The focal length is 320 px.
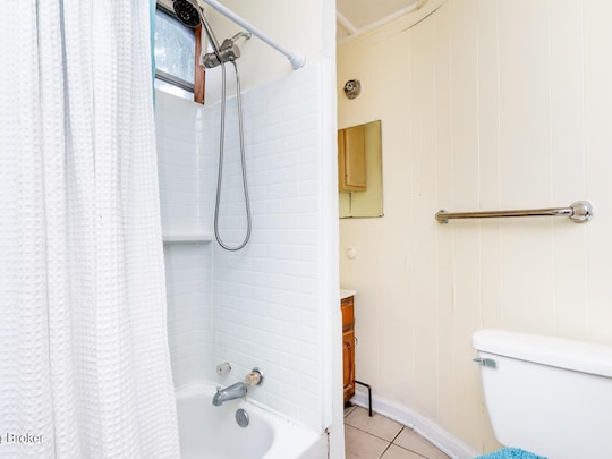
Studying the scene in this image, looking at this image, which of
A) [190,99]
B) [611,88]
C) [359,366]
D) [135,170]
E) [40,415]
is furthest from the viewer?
[359,366]

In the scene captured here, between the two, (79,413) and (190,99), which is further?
(190,99)

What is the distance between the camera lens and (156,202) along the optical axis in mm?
766

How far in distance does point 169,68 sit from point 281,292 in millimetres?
1160

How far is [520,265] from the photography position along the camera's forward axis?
4.39 ft

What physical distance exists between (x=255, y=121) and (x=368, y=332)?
1.43 metres

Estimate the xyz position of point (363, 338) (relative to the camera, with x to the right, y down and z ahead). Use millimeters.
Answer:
(357, 691, 2040)

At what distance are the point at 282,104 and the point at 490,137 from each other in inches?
36.3

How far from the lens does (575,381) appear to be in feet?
3.32

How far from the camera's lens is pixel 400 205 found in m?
1.87

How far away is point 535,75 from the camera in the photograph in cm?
129

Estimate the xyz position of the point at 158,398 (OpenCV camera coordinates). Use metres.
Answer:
(-0.36, 0.41, 0.74)

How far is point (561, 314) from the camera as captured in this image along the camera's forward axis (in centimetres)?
122

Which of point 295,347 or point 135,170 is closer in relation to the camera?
point 135,170

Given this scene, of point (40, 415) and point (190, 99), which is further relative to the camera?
point (190, 99)

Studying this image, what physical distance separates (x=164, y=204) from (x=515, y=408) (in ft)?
5.02

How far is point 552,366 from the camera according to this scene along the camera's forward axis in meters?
1.04

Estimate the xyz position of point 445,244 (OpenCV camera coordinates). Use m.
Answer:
(0.70, 0.07, 1.65)

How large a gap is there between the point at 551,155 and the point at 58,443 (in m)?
1.69

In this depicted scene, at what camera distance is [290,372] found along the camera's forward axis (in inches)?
47.5

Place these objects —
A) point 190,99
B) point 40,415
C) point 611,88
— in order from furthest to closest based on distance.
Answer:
point 190,99, point 611,88, point 40,415

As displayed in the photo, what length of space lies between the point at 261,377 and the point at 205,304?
0.45 m

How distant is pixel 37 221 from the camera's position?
577 mm
